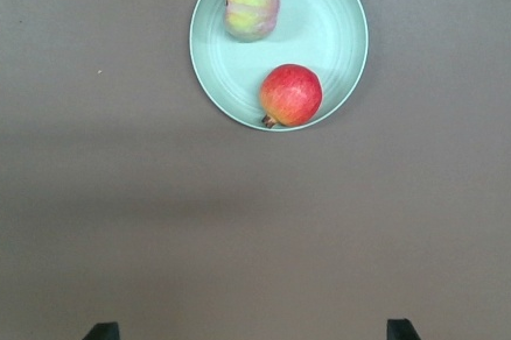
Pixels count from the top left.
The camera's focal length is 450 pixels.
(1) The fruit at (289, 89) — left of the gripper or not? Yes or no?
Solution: No
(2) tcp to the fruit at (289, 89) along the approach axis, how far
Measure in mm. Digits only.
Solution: 388
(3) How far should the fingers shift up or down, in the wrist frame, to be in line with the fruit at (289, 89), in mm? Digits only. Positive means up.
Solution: +104
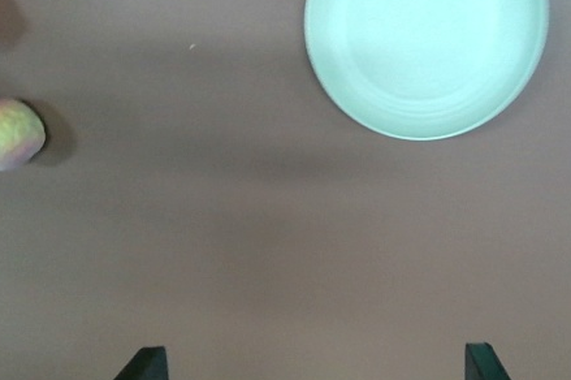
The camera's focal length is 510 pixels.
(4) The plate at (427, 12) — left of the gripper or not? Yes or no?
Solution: No
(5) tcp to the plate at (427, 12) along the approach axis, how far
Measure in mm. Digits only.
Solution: 345
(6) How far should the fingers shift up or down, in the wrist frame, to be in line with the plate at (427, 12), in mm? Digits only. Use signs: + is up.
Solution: +174
